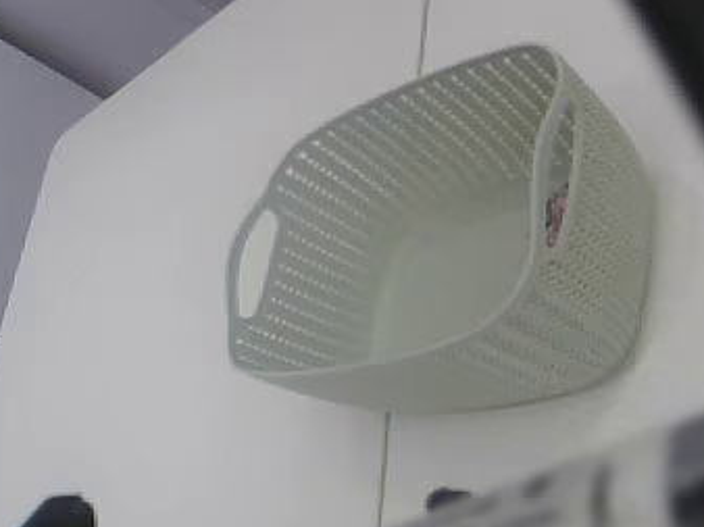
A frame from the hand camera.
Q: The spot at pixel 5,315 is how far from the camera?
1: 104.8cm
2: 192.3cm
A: 1
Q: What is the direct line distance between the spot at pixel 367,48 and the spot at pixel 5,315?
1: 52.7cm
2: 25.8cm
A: 1
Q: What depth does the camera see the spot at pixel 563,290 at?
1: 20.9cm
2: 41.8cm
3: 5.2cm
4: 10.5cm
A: 2
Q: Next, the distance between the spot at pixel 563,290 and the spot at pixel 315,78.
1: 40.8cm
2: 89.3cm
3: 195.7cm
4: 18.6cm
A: 1
